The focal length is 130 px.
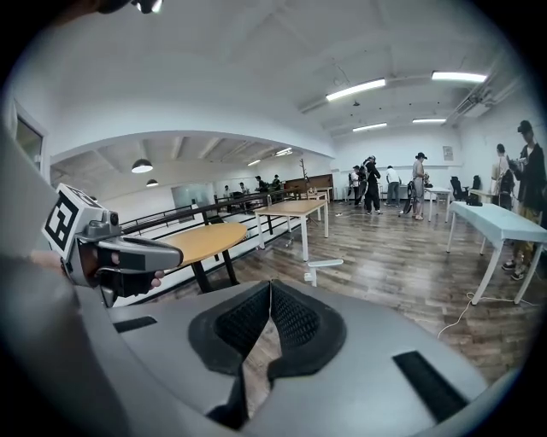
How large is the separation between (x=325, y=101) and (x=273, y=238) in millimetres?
3991

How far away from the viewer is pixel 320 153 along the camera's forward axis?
169.98 inches

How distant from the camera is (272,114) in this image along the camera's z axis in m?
2.568

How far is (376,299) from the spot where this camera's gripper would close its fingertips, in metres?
1.495

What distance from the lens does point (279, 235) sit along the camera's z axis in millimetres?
2811

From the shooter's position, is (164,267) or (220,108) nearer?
(164,267)

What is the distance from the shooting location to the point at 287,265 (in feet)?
5.826

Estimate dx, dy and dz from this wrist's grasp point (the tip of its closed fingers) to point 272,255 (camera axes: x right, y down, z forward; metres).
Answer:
(0.008, 0.592, 1.996)

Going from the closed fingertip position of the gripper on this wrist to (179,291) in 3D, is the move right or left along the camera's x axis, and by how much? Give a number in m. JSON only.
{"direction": "left", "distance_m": 1.256}

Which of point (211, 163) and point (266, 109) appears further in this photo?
point (211, 163)

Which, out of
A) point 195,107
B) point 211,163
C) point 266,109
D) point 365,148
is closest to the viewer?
point 195,107

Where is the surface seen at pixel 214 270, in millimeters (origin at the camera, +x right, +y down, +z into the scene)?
(-903, 855, 1860)

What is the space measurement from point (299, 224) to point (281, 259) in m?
1.596

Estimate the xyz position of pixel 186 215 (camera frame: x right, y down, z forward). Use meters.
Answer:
(-1.212, -0.021, 1.644)

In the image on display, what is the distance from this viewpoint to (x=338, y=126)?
13.527 feet

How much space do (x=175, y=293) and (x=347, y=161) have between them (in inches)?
271.28

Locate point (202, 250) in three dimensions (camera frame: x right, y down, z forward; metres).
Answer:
(-0.511, 0.245, 0.863)

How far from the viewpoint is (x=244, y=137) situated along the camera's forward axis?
2252 millimetres

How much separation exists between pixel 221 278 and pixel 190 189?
20.667 feet

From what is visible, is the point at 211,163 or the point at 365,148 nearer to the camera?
the point at 365,148

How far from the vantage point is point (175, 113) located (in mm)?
1251

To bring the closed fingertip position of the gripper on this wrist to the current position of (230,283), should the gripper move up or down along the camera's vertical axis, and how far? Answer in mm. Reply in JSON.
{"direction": "down", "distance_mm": 812}

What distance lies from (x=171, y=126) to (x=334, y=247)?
3057 mm

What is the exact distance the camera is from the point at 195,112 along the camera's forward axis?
56.68 inches

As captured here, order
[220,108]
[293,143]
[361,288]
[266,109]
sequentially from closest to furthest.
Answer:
1. [361,288]
2. [220,108]
3. [266,109]
4. [293,143]

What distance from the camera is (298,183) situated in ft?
20.928

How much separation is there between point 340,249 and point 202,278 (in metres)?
1.973
